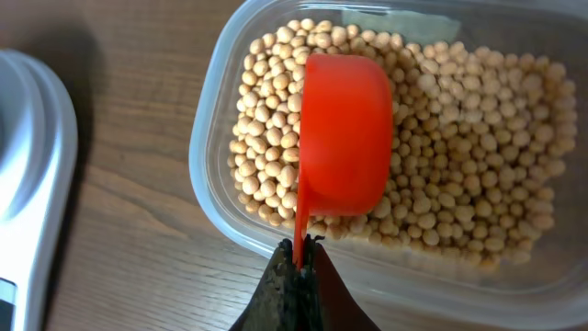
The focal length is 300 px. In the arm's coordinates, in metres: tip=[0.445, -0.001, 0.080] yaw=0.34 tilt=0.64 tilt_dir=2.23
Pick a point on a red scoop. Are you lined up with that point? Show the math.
Red scoop: at (344, 138)
Spot straight below the gripper: (325, 245)
Offset right in the picture: about 0.018 m
Offset up in the picture: about 0.042 m
Picture right, in the arm's axes = (cos(yaw), sin(yaw)) = (cos(0.34), sin(0.34)) = (0.943, 0.333)
Picture up, in the arm's axes = (-sin(yaw), cos(yaw)) = (-0.333, 0.943)
Move = offset right * picture right + offset up * picture up = 0.018 * (0.943, 0.333) + 0.042 * (-0.333, 0.943) = (0.003, 0.046) m
New position = tip + move = (0.445, -0.001) + (0.003, 0.046) = (0.448, 0.045) m
Distance to move = sqrt(0.003^2 + 0.046^2) = 0.046 m
Lined up (within 0.02 m)? 0.046 >= 0.02, so no
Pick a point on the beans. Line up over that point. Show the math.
Beans: at (460, 138)
Spot straight below the gripper: (325, 245)
Offset right in the picture: about 0.065 m
Offset up in the picture: about 0.050 m
Picture right, in the arm's axes = (cos(yaw), sin(yaw)) = (cos(0.34), sin(0.34)) = (0.943, 0.333)
Picture up, in the arm's axes = (-sin(yaw), cos(yaw)) = (-0.333, 0.943)
Move = offset right * picture right + offset up * picture up = 0.065 * (0.943, 0.333) + 0.050 * (-0.333, 0.943) = (0.045, 0.069) m
New position = tip + move = (0.445, -0.001) + (0.045, 0.069) = (0.490, 0.068) m
Distance to move = sqrt(0.045^2 + 0.069^2) = 0.082 m
Lined up before moving (within 0.02 m)? 0.082 >= 0.02, so no
